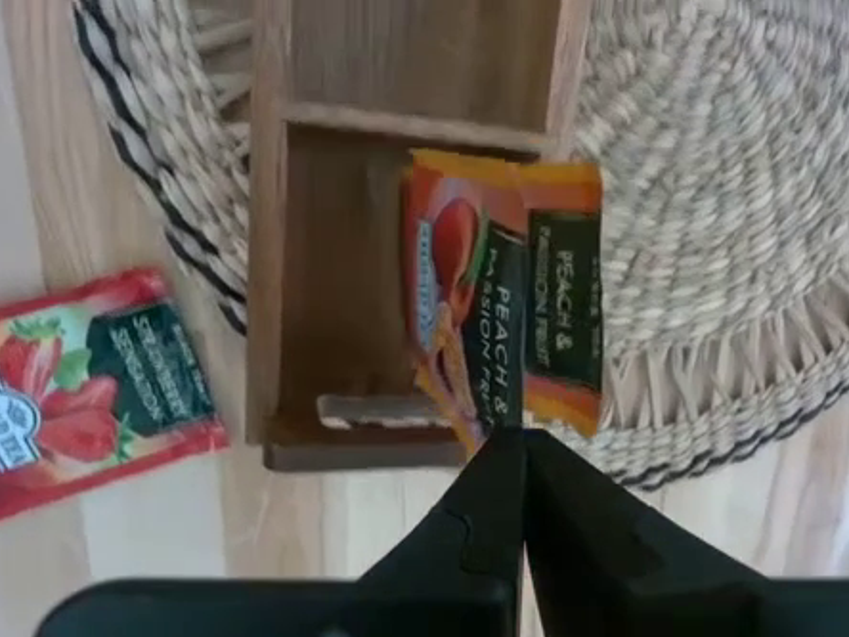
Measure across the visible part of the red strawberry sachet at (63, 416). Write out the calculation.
Actual size ≈ 6.2 cm
Edges: (25, 300), (87, 487)
Size in pixels = √((87 − 25)² + (487 − 300)²) = 197 px
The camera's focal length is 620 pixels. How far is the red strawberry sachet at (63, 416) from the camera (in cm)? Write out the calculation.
Depth = focal length × actual size / size in pixels = 620 × 6.2 / 197 = 19.5 cm
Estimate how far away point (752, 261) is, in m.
0.247
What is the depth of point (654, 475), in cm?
26.6
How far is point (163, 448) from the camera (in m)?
0.203
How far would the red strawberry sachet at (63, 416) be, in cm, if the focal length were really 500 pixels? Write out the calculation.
Depth = focal length × actual size / size in pixels = 500 × 6.2 / 197 = 15.7 cm
